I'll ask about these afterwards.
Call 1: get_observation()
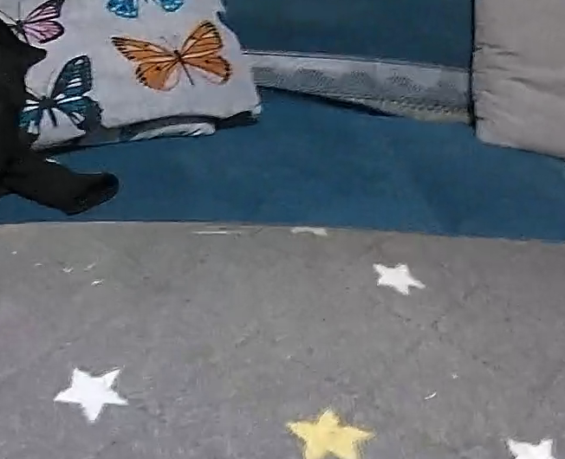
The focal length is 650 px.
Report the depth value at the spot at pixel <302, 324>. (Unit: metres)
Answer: From the lens, the spot at pixel <302, 324> is about 0.26 meters away.
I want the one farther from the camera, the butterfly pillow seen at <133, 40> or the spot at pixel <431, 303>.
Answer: As for the butterfly pillow seen at <133, 40> and the spot at pixel <431, 303>, the farther away is the butterfly pillow seen at <133, 40>.
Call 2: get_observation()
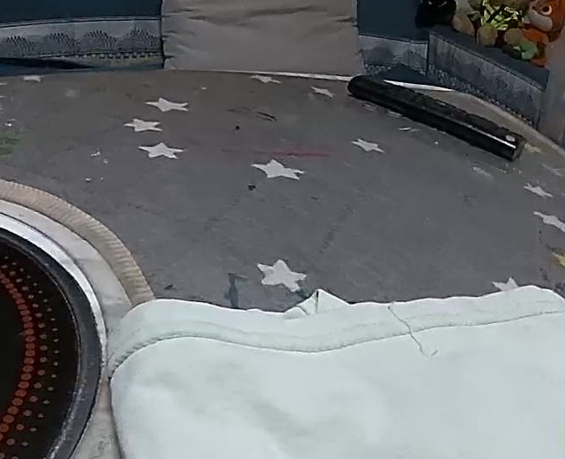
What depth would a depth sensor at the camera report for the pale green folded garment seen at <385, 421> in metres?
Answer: The range from the camera to the pale green folded garment seen at <385, 421> is 0.18 meters.
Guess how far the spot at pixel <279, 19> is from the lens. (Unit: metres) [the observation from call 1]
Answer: The camera sees the spot at pixel <279, 19> at a depth of 1.54 meters.
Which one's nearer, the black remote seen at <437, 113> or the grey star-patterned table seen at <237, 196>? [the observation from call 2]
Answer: Between the black remote seen at <437, 113> and the grey star-patterned table seen at <237, 196>, the one more in the foreground is the grey star-patterned table.
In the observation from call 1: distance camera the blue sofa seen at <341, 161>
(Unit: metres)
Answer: The distance from the camera to the blue sofa seen at <341, 161> is 1.26 meters.
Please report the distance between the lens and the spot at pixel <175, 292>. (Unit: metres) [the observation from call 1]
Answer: The scene depth at the spot at pixel <175, 292> is 0.27 meters.
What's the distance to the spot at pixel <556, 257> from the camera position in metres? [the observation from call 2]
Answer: The spot at pixel <556, 257> appears at a camera distance of 0.37 meters.
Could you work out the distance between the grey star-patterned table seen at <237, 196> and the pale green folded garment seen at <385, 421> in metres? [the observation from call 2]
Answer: A string stretched from the grey star-patterned table seen at <237, 196> to the pale green folded garment seen at <385, 421> would measure 0.20 meters.
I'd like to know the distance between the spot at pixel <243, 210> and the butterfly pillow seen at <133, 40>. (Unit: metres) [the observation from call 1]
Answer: The distance from the spot at pixel <243, 210> to the butterfly pillow seen at <133, 40> is 0.48 meters.
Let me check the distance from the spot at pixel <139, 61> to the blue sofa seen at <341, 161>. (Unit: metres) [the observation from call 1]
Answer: The direct distance between the spot at pixel <139, 61> and the blue sofa seen at <341, 161> works out to 0.45 meters.
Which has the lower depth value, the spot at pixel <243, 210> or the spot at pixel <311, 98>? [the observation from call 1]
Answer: Of the spot at pixel <243, 210> and the spot at pixel <311, 98>, the lower depth value goes to the spot at pixel <243, 210>.
